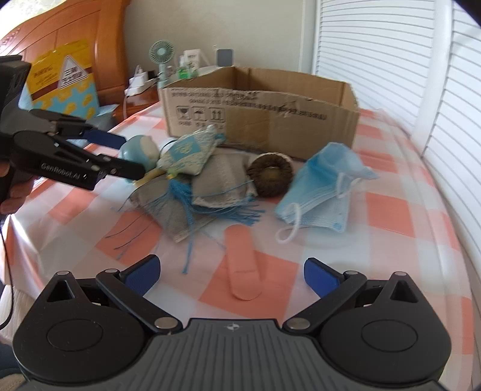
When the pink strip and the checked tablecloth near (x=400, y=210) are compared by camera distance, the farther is the checked tablecloth.
